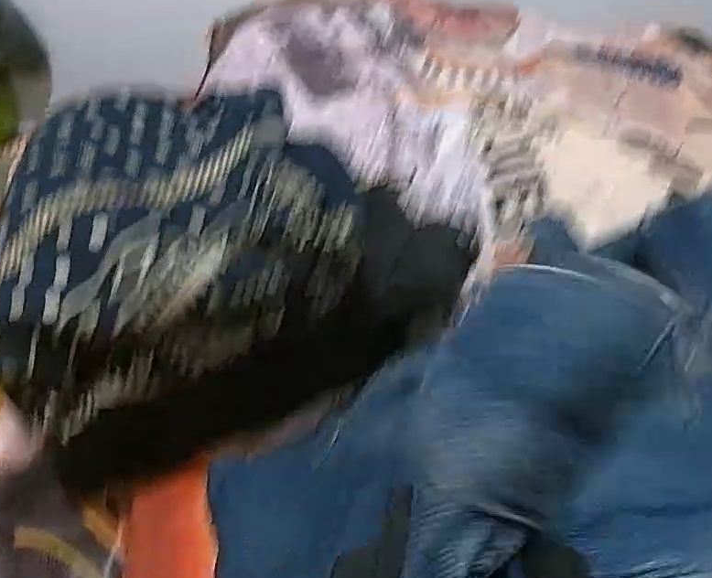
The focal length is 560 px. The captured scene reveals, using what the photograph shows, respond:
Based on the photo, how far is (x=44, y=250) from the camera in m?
0.236

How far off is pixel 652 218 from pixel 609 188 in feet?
0.260

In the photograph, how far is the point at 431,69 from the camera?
61.0 cm

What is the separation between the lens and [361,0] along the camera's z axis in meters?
0.665

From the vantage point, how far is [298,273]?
24.3 centimetres

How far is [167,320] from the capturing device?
0.773 ft

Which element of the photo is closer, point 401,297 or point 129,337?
point 129,337

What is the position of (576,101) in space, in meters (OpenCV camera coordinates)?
(0.244, -0.225, 0.592)

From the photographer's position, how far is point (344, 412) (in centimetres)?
29.8

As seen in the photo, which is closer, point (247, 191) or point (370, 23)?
point (247, 191)

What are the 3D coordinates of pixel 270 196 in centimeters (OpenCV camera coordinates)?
(-4.4, -4.7, 28.2)

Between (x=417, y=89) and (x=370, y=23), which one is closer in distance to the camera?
(x=417, y=89)

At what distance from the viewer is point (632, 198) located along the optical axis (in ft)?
1.093

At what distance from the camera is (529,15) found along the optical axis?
700 mm

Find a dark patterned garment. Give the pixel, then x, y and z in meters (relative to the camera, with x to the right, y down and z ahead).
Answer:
[163, 284], at (-0.083, -0.003, 0.232)

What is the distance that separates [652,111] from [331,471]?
1.969 ft

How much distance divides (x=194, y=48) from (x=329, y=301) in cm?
136.7

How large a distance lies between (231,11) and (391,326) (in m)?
1.324
